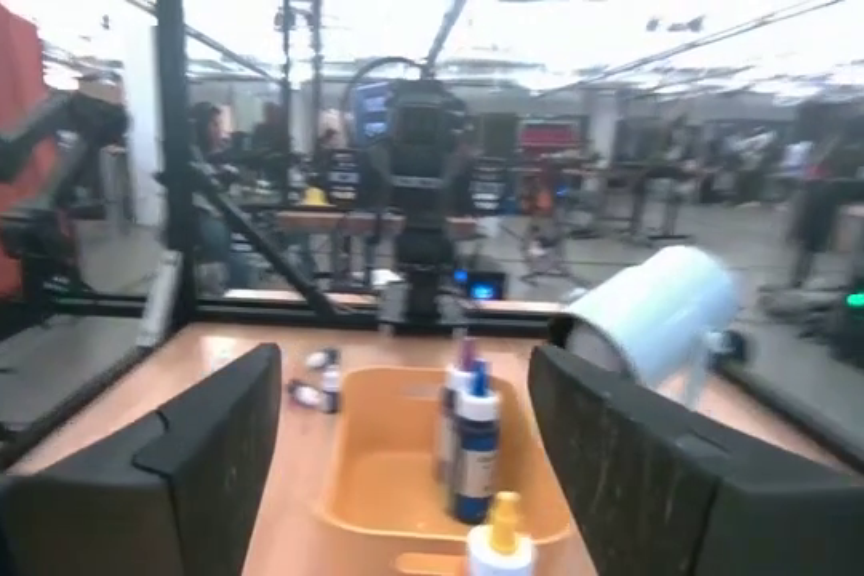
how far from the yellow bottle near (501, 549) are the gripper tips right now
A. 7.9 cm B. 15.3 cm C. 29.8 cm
B.
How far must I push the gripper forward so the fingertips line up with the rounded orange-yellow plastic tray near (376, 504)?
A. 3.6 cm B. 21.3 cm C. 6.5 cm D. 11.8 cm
B.
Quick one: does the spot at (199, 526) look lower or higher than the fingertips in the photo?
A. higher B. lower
B.
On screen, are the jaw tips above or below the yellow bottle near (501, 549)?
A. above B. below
A.
